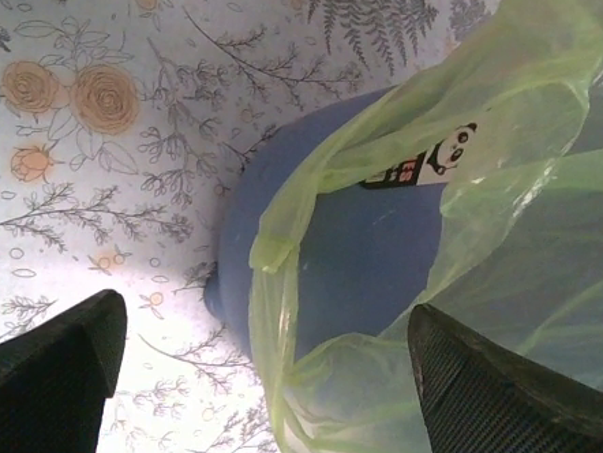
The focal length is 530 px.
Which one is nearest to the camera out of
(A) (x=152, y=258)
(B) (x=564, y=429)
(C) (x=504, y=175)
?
(B) (x=564, y=429)

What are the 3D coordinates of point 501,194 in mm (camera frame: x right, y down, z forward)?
(58, -9, 157)

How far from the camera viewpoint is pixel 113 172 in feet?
0.99

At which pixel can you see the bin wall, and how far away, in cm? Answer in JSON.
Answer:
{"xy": [381, 244], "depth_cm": 20.5}

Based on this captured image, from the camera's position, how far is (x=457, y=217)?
163mm

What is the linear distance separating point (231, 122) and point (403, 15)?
0.661ft

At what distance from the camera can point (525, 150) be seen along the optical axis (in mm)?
158

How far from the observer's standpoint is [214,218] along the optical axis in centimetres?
34.6

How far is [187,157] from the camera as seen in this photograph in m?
0.33

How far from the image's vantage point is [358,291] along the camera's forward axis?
8.19 inches

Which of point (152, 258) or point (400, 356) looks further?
point (152, 258)

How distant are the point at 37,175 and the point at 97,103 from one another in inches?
2.08

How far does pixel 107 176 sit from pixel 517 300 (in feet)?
0.75

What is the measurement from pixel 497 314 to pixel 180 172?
22.2cm

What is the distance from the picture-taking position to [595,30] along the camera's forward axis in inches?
6.67

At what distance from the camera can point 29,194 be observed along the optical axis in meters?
0.27

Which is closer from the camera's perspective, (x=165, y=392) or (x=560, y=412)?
(x=560, y=412)

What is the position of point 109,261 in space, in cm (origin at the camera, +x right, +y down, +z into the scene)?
(-11.2, 2.0, 30.3)
